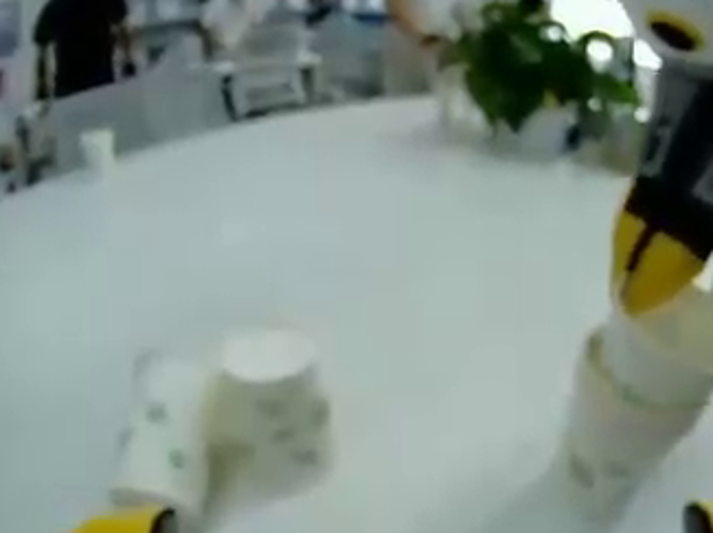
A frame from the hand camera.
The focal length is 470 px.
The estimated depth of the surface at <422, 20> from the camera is 144 centimeters.
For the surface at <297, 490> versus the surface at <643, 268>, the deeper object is the surface at <297, 490>.
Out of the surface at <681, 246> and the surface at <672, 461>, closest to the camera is the surface at <681, 246>.
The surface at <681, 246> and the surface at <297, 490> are 25 centimeters apart.
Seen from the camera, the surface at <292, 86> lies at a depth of 295 centimeters.
